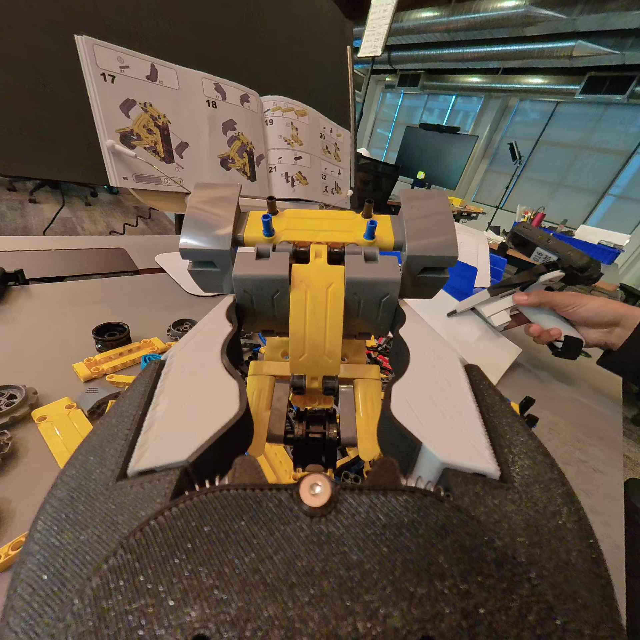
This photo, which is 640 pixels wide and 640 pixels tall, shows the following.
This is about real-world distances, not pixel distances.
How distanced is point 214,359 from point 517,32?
582.0 centimetres

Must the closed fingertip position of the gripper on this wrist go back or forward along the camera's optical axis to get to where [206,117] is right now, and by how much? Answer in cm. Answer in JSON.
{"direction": "forward", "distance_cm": 16.0}

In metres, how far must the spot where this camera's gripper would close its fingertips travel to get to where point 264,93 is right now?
0.357

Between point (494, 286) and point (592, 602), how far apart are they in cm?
41.6

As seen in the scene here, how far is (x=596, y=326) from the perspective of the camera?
34.8cm

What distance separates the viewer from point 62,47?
0.236m

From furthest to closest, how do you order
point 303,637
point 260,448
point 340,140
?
point 340,140 → point 260,448 → point 303,637

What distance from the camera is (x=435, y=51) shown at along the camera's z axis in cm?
459.2

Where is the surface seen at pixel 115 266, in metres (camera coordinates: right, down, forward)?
(-0.319, -0.084, 0.418)

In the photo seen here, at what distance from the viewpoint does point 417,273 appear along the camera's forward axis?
0.430ft

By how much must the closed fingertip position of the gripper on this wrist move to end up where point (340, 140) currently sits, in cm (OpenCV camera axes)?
(3.5, -29.1, 30.4)

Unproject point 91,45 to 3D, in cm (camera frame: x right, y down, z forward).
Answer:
(-21.0, -25.2, 24.7)

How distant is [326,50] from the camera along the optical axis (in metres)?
0.414

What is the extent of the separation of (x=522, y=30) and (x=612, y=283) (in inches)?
164.73

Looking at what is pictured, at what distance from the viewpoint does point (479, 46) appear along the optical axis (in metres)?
4.157

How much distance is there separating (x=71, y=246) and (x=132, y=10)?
339 mm

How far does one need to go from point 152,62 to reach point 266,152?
14.2 cm

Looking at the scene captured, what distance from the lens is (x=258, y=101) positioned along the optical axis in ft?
1.148

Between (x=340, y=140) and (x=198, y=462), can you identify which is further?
(x=340, y=140)

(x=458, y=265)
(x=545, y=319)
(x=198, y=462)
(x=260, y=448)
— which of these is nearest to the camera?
(x=198, y=462)

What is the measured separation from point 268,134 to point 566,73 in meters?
7.045

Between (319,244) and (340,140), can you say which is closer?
(319,244)

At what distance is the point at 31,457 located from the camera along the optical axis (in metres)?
0.182

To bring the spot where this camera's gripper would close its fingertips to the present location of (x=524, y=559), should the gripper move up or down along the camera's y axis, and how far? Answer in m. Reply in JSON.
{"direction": "down", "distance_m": 0.055}

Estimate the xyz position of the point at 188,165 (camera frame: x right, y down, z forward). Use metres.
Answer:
(-0.152, -0.178, 0.309)

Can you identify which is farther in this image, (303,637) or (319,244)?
(319,244)

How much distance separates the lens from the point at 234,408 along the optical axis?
0.072m
